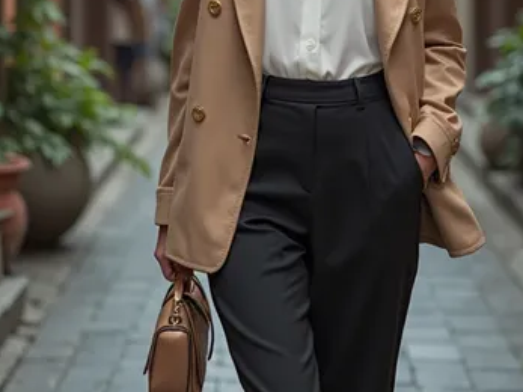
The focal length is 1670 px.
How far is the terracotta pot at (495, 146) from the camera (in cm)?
1164.1
